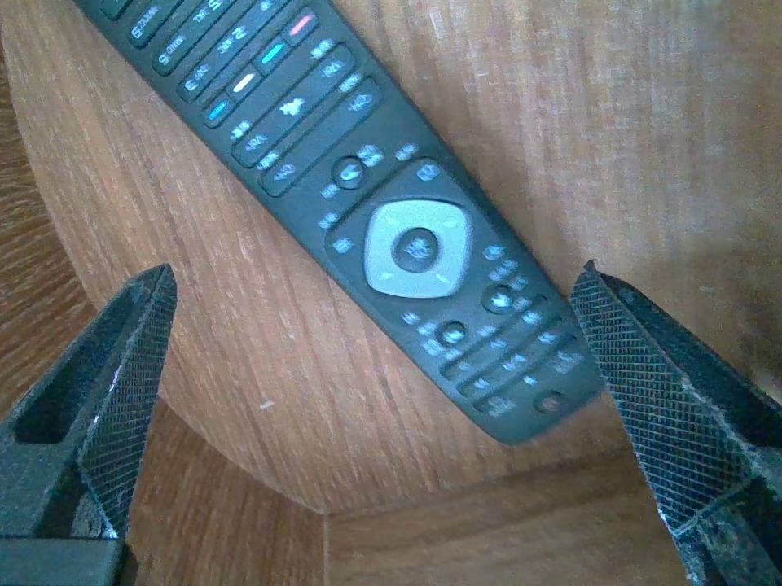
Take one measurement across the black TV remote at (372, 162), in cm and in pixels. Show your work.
Actual span: about 5.0 cm
Edges: (294, 235), (422, 116)
Span in the image = sqrt((422 - 294)^2 + (235 - 116)^2) = 175 px
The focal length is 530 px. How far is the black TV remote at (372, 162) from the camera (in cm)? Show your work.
Distance = focal length * actual span / span in the image = 530 * 5.0 / 175 = 15.1 cm
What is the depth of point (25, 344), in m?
0.15
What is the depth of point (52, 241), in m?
0.17
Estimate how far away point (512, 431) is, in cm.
18.2
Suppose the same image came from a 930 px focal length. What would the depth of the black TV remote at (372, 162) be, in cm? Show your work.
Distance = focal length * actual span / span in the image = 930 * 5.0 / 175 = 26.6 cm
